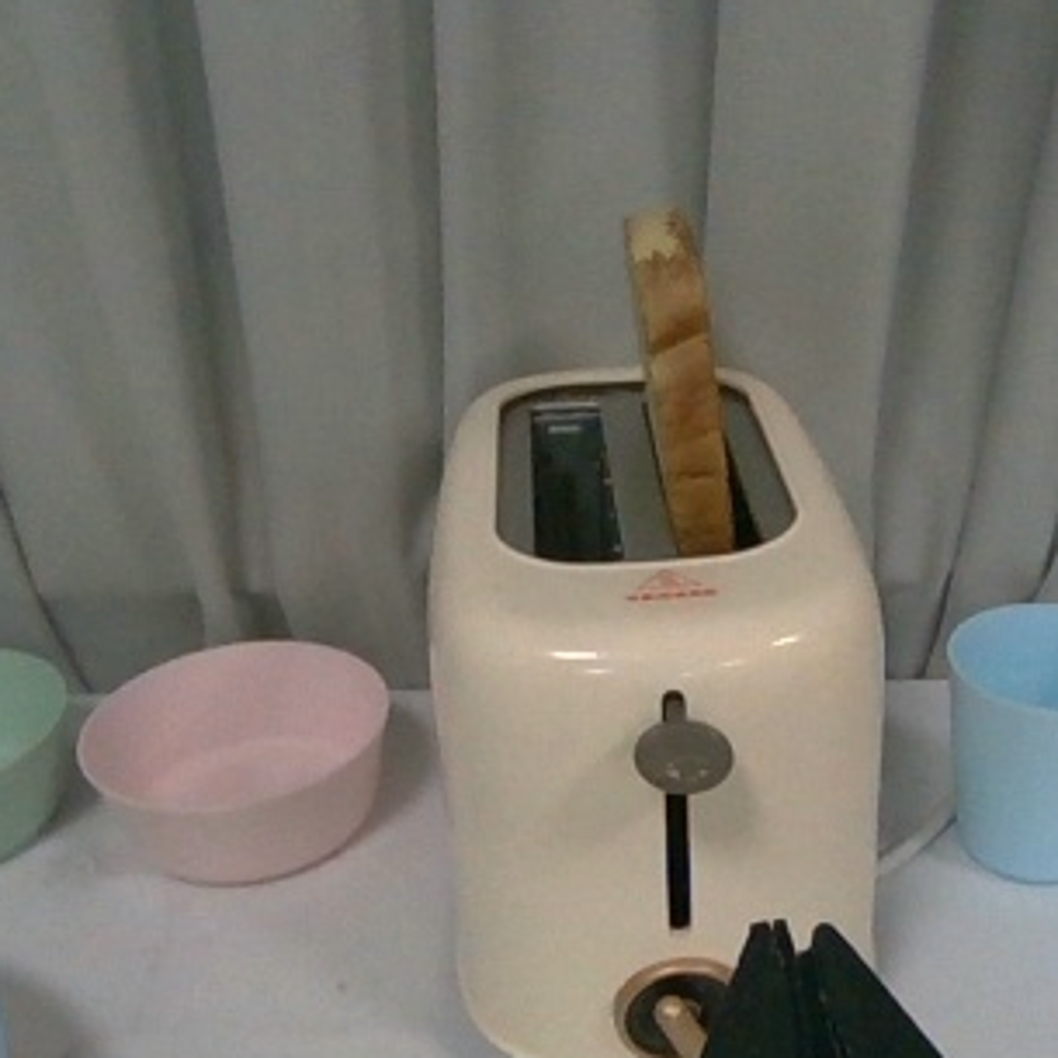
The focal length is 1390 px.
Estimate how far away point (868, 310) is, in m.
0.486
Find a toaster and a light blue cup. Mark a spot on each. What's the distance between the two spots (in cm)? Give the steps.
Toaster: pixel (660, 712), depth ≈ 35.1 cm
Light blue cup: pixel (1028, 730), depth ≈ 46.7 cm
Difference across the image ≈ 12.8 cm
Depth difference = 46.7 − 35.1 = 11.6 cm
Straight-line distance = √(difference across the image² + depth difference²) = √(12.8² + 11.6²) = 17.3 cm
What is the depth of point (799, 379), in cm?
50.6
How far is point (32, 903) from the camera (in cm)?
51.2
